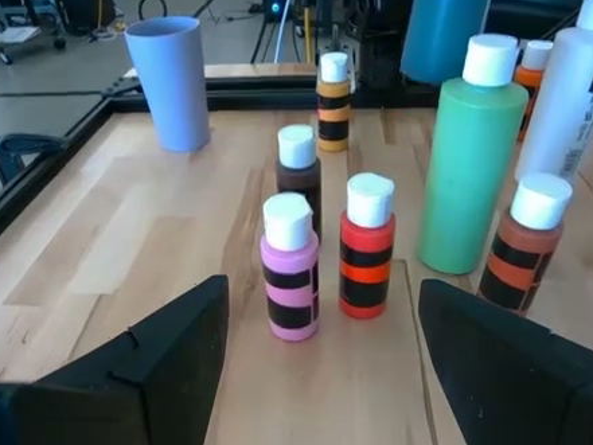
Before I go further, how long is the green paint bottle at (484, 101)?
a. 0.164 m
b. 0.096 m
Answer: a
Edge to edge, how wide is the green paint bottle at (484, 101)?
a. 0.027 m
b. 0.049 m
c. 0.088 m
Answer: b
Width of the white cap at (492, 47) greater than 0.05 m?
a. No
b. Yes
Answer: a
